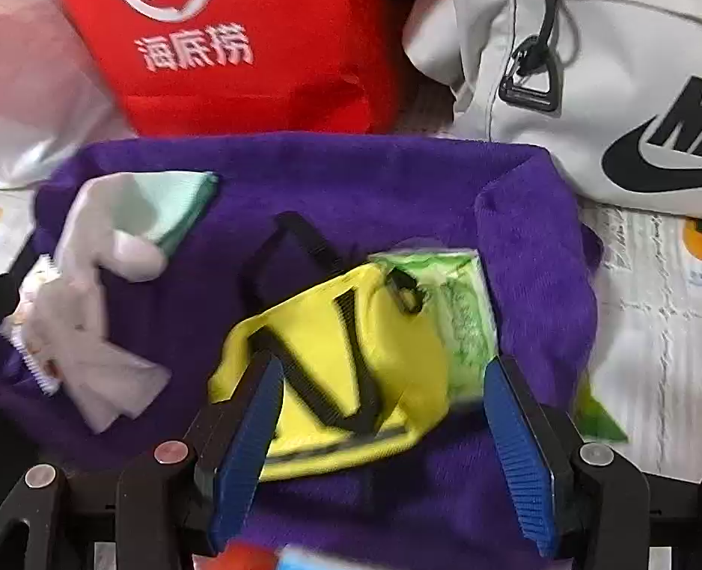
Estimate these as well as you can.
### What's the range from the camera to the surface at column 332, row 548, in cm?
roughly 15.5cm

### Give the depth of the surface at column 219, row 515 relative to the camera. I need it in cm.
roughly 7.1cm

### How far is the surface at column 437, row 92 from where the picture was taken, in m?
roughly 0.320m

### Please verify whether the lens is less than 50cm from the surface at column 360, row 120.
yes

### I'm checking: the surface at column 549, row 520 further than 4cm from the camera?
yes

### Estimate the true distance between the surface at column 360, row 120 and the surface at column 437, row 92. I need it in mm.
roughly 87mm

